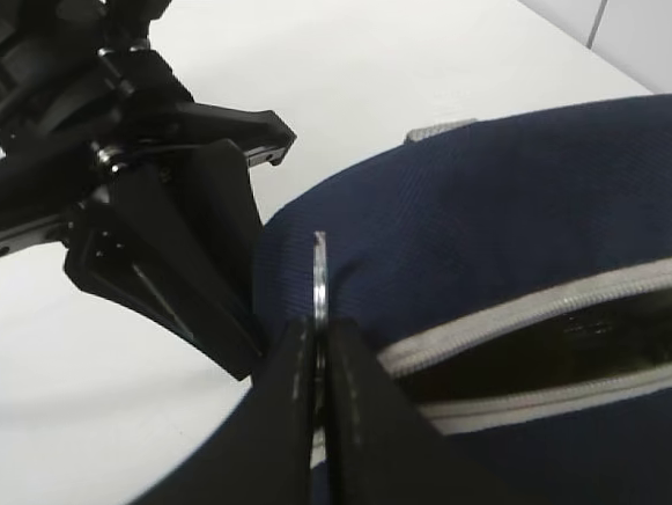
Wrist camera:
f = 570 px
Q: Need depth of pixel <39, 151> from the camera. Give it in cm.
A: 18.5 cm
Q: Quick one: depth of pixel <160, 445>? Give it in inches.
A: 13.8 in
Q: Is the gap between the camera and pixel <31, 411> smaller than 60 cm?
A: Yep
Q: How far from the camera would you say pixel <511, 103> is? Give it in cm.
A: 50.3 cm
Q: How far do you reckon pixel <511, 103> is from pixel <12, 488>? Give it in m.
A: 0.471 m
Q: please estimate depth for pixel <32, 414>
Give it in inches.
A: 14.6 in
